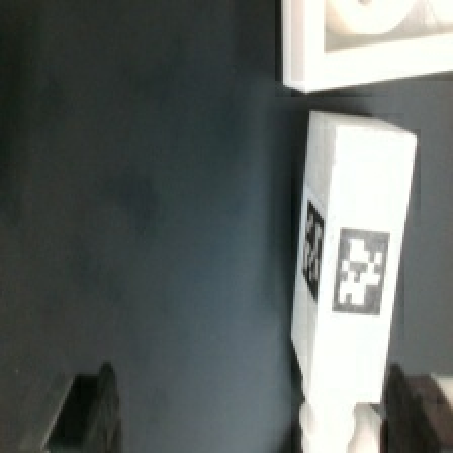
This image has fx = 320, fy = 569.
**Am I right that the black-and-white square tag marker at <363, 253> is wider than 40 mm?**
nope

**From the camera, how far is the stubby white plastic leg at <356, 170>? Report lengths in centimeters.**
about 11.8 cm

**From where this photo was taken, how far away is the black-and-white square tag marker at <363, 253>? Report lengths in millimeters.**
about 124 mm

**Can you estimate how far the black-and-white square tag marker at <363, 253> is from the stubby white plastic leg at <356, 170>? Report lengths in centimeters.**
about 1.9 cm

